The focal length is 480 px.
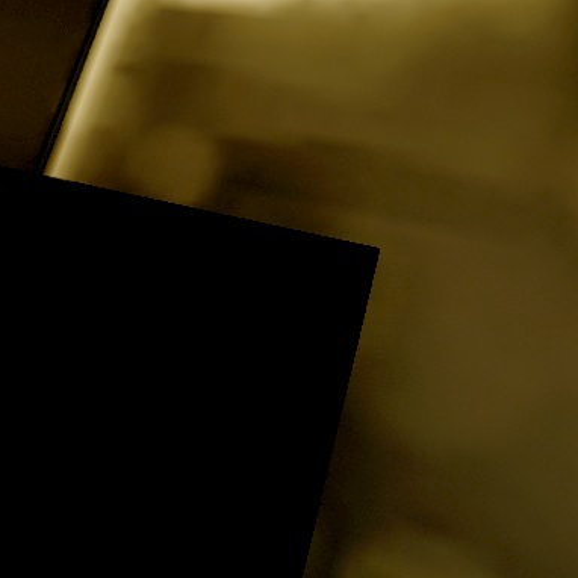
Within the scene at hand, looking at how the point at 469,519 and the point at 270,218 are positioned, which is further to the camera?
the point at 270,218

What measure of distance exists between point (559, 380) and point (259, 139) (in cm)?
109

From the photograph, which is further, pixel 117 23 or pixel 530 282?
pixel 117 23

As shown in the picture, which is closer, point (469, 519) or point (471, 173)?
point (469, 519)

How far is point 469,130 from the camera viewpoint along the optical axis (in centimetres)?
148

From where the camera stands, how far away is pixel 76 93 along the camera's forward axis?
1704 mm

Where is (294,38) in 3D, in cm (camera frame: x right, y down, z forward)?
(2, -88, 161)

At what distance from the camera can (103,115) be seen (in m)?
1.67

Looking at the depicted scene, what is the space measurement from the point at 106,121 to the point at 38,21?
608mm

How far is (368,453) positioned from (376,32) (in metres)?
1.31

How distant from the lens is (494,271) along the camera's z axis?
4.62ft

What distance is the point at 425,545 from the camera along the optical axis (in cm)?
133

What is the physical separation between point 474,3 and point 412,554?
162 centimetres

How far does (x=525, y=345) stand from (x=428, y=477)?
16.9 inches

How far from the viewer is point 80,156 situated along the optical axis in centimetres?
166

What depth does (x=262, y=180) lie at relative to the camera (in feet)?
5.07

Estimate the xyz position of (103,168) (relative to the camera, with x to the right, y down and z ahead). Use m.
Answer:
(-0.66, -0.44, 1.64)

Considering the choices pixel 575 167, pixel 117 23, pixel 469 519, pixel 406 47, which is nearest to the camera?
pixel 469 519

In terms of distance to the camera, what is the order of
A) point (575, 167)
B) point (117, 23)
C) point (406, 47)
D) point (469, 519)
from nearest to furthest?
point (469, 519) < point (575, 167) < point (406, 47) < point (117, 23)

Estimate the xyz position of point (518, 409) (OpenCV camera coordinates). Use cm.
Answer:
(58, 30, 135)

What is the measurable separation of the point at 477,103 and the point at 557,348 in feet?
2.42

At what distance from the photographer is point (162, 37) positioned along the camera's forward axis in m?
1.69

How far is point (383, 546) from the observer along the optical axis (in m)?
1.35
